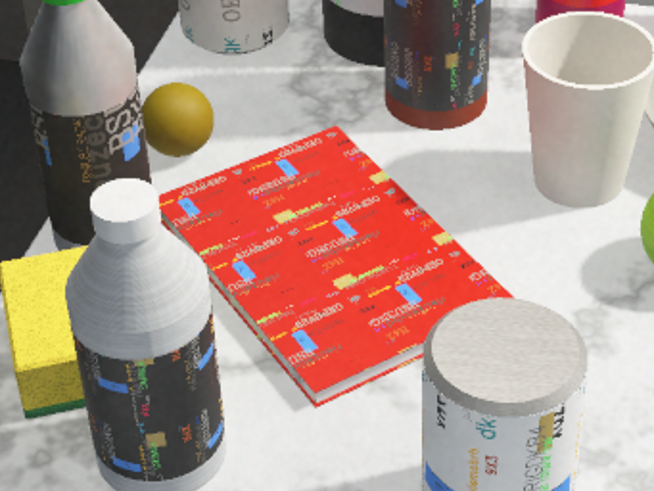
Pick the nearer of pixel (x=472, y=359) and the ball seen at (x=177, y=119).
Answer: Pixel (x=472, y=359).
I'd like the distance from the camera to pixel (x=528, y=478).
Answer: 71.8 centimetres.
Check whether the distance from the camera to the can seen at (x=501, y=428) exceeds 50 centimetres. True or false?
Answer: True.
Pixel (x=125, y=459) further away than the cup seen at (x=582, y=116)? True or false?
Answer: False.
